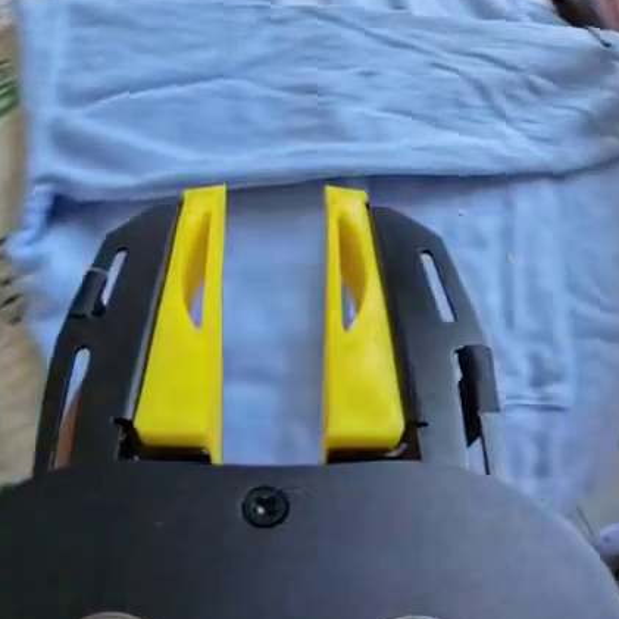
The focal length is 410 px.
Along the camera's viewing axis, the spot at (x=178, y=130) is 26.7 cm out.
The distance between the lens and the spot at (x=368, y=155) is 25.2 cm.
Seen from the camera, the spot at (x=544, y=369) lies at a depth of 24.6 cm.
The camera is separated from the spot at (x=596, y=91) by 31.5 cm.
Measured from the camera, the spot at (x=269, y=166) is 25.2 cm away.
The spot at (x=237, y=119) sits 27.1 cm from the camera.
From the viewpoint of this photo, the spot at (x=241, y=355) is 23.4 cm away.
